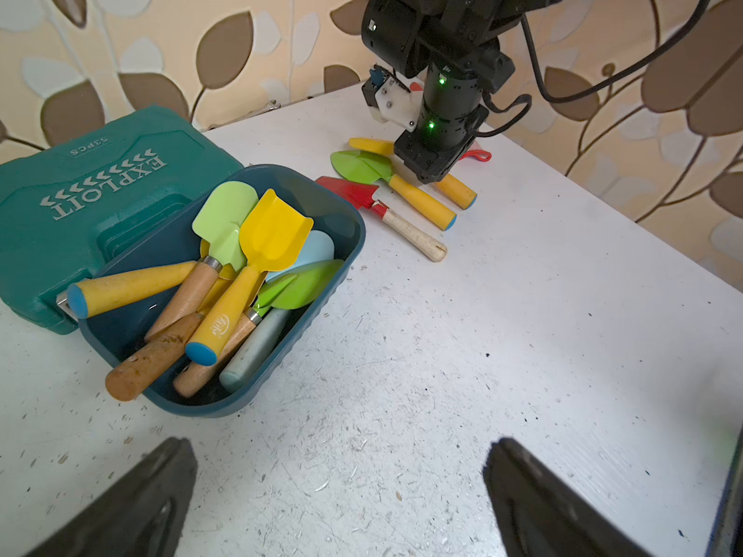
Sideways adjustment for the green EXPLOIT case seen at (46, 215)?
Left: 28.1 centimetres.

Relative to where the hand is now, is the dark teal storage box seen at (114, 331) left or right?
Left.

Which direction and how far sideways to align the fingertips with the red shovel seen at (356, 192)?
Right: 2.0 centimetres.

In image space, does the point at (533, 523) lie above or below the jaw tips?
Below.

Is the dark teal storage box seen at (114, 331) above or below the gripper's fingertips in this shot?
Above.

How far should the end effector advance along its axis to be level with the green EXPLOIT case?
Roughly 22.7 centimetres.

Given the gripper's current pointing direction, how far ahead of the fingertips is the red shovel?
Roughly 35.6 centimetres.

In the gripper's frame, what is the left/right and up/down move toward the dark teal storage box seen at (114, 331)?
Left: 19.2 centimetres, down: 6.9 centimetres.

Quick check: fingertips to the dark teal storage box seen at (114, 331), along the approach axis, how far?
Roughly 15.3 centimetres.

